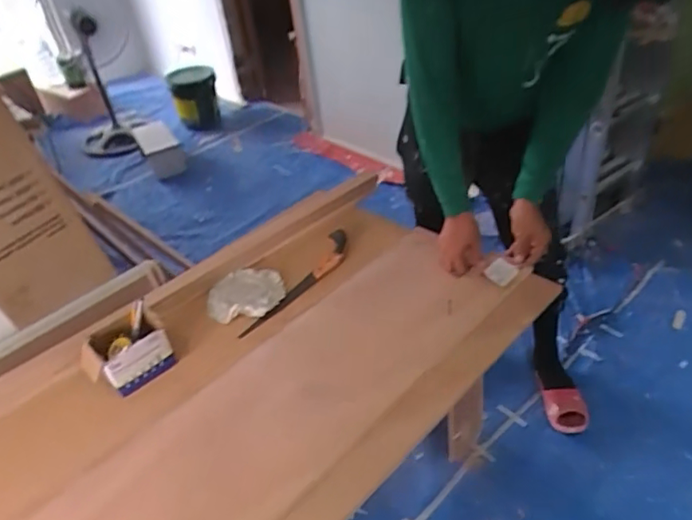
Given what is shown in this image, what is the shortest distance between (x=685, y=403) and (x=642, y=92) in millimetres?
1155

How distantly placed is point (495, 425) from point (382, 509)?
421 millimetres

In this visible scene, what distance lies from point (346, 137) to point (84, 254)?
1.714 metres

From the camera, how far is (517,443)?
162.0cm

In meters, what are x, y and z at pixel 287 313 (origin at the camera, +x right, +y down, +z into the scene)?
(-0.125, 0.115, 1.202)

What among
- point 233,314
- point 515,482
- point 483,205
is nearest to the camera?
point 233,314

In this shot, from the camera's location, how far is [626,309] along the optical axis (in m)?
2.011

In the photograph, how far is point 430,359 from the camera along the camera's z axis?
3.339ft

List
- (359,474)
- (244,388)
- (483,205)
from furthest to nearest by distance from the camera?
(483,205), (244,388), (359,474)

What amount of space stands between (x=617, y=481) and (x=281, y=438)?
104.0 cm

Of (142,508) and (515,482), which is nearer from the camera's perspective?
(142,508)

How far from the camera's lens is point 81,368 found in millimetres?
1109

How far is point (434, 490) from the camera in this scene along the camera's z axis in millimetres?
1529

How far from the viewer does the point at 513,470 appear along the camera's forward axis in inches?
61.49

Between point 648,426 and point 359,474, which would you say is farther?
point 648,426

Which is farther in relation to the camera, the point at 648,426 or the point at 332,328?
the point at 648,426

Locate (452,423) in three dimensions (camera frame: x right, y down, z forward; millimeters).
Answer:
(278, 426, 1472)

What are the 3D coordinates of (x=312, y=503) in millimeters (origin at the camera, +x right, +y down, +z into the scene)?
(-53, 379, 877)

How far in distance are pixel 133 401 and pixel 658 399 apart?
1.513 metres

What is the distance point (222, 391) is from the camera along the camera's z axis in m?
1.069

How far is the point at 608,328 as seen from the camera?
195.3 cm

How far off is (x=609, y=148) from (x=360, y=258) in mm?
1565

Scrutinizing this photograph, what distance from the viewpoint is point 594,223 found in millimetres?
2366
